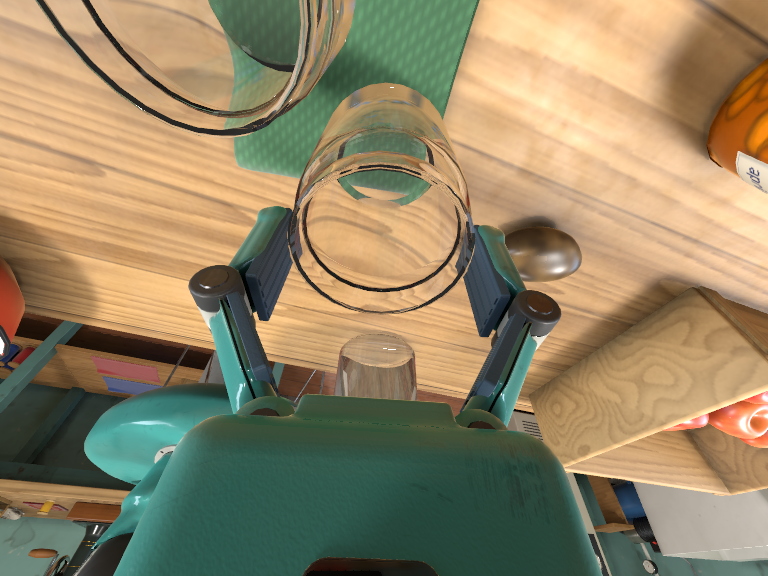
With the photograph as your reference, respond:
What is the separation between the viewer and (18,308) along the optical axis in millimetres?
314

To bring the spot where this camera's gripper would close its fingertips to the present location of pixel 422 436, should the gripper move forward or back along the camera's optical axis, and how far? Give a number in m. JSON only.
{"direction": "back", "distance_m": 0.081}

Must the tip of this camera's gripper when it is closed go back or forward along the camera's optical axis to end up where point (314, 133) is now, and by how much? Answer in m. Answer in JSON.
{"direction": "forward", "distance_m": 0.086}

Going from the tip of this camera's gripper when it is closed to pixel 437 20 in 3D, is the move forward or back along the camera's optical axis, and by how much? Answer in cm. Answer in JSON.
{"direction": "forward", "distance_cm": 4.1}

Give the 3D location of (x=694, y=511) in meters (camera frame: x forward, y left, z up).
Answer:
(1.467, -1.505, -1.084)

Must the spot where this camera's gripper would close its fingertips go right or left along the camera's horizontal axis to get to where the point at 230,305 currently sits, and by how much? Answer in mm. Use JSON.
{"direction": "left", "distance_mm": 44}

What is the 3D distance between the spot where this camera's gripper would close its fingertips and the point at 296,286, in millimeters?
223

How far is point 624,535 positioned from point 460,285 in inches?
122.26

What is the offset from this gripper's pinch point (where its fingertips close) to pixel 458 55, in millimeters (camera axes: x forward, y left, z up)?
(50, -47, 124)

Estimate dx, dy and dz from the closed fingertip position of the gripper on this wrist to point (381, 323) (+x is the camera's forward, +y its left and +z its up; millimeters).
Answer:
(243, 2, -63)

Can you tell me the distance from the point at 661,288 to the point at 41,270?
26.41 inches

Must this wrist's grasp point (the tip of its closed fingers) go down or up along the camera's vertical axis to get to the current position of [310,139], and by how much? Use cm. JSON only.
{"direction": "up", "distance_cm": 9.2}

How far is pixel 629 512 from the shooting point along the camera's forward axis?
2030mm

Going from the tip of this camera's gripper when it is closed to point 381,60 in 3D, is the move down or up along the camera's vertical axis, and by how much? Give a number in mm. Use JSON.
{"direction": "up", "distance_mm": 125}

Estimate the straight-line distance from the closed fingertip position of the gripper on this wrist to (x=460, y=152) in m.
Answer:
0.143

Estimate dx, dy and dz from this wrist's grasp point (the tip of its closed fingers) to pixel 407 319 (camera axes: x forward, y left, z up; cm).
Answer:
(23.7, -3.0, -5.7)

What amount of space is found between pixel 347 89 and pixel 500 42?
0.099 m

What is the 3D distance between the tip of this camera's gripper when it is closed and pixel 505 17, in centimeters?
16.5

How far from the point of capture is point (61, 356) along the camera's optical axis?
156.3 centimetres

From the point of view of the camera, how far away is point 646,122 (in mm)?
215
